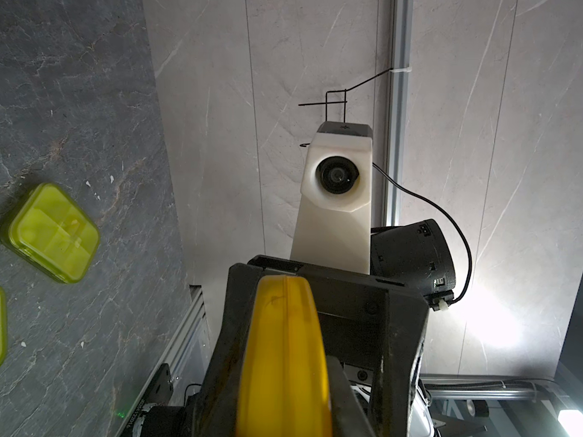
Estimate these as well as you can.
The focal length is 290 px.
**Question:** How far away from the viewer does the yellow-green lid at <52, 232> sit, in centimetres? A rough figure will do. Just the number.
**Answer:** 29

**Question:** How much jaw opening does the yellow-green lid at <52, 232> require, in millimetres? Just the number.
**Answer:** 88

